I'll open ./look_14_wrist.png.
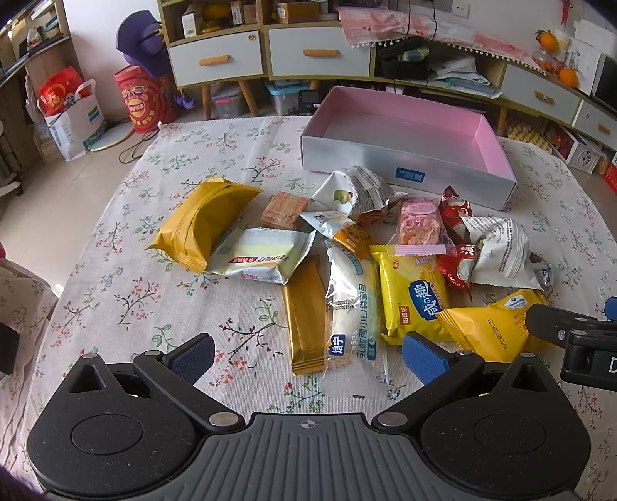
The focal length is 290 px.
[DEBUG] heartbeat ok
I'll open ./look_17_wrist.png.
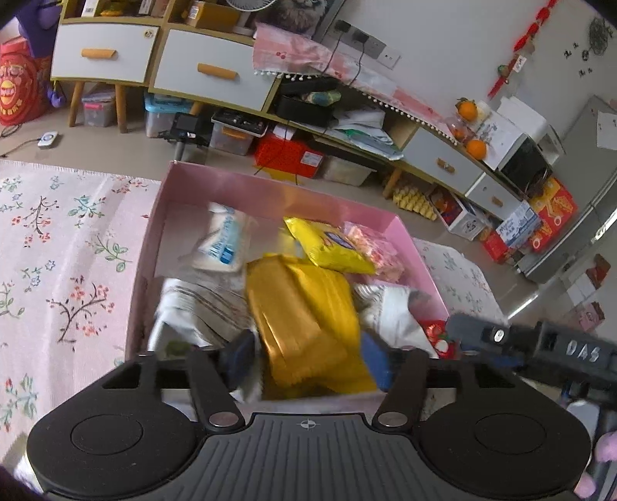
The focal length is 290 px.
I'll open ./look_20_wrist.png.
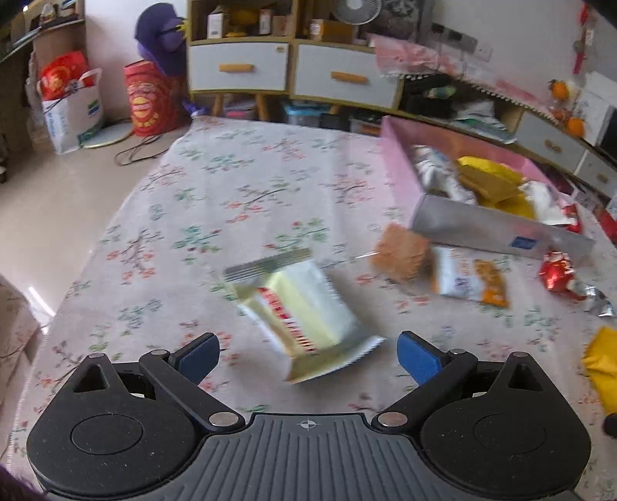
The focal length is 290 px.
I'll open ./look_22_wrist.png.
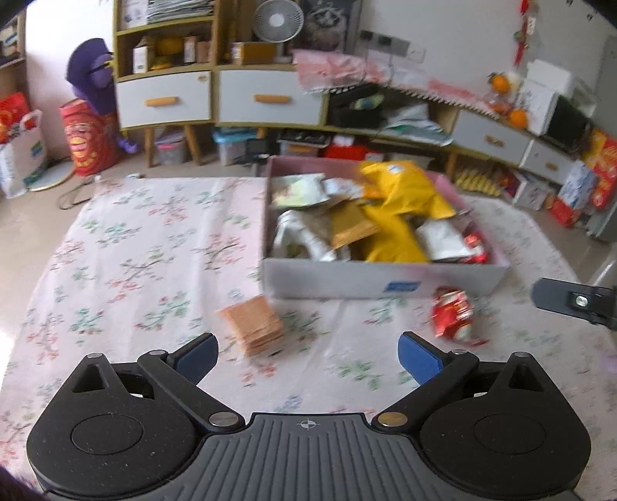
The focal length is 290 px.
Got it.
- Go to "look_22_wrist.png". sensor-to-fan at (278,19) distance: 28.4 inches.
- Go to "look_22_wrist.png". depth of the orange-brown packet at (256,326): 8.1 inches.
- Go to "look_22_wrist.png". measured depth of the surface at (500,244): 14.2 inches.
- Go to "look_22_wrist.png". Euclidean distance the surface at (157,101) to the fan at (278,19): 20.0 inches.
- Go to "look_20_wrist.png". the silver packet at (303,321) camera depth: 6.3 inches.
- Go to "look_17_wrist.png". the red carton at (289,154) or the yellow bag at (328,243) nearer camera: The yellow bag.
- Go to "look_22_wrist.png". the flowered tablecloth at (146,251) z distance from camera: 10.6 inches.
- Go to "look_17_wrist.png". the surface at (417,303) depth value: 8.6 inches.
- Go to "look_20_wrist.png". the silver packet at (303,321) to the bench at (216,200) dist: 5.9 inches.
